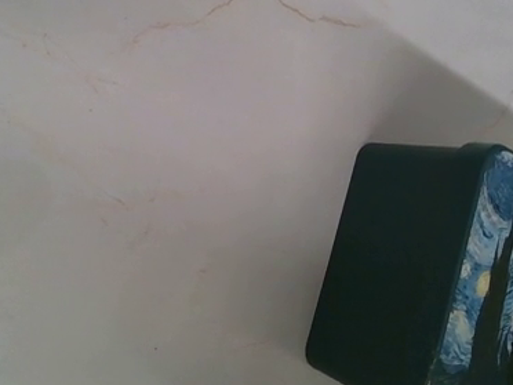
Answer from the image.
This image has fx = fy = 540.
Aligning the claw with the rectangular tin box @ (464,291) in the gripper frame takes 95 millimetres to the right and 79 millimetres down.
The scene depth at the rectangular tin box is 226 millimetres.
